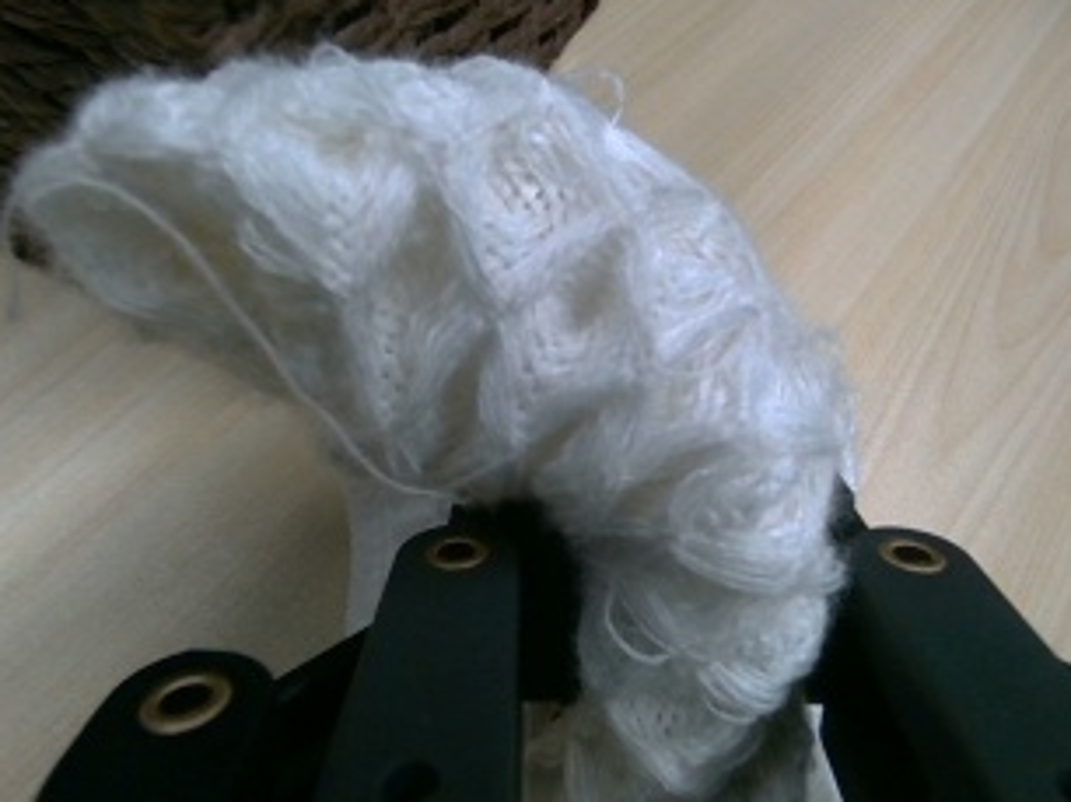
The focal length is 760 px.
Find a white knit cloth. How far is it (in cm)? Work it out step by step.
Location: (530, 348)
Edges: (224, 68), (807, 716)
Span in the image = sqrt((807 - 224)^2 + (716 - 68)^2) = 872 px
True span ≈ 8.2 cm
Depth = focal length * true span / span in the image = 760 * 8.2 / 872 = 7.1 cm
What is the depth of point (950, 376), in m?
0.191
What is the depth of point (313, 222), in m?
0.063
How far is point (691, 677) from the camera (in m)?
0.071
